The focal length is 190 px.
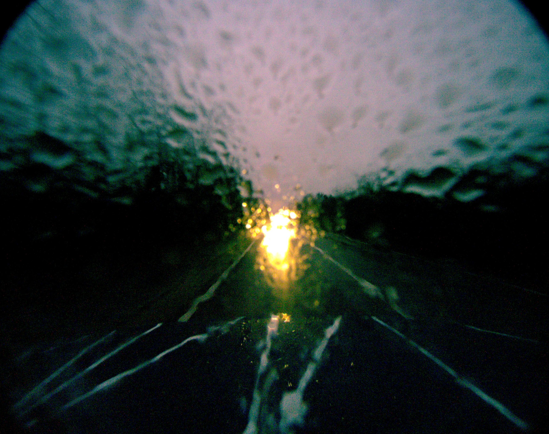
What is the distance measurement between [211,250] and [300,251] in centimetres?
536

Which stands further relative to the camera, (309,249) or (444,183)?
(444,183)

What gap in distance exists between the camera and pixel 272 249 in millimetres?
9831

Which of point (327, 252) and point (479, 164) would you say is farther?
point (479, 164)

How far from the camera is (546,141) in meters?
15.2

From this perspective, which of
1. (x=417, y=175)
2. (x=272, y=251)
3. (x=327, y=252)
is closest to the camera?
(x=327, y=252)

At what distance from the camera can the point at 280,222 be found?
30510mm

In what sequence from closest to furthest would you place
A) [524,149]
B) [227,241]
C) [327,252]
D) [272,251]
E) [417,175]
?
[327,252] < [272,251] < [227,241] < [524,149] < [417,175]

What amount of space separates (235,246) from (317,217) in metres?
36.7

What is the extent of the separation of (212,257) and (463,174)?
2698cm

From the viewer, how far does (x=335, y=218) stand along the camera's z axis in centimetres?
3443

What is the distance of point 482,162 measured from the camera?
18.9m

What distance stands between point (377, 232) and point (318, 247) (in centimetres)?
1199

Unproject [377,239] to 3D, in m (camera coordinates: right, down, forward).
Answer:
(9.89, 1.94, 18.72)

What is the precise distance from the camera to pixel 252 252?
9.27 m

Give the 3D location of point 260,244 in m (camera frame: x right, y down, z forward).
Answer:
(-0.98, 1.59, 12.30)

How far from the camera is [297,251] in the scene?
365 inches

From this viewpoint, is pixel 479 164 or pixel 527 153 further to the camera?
pixel 479 164

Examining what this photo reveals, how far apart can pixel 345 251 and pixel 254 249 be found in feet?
15.0

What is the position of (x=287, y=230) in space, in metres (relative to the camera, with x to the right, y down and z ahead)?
(1.43, 1.34, 23.77)

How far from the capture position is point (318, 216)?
47.6m

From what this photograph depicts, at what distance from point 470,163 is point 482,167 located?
1020 mm

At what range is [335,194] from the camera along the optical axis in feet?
101
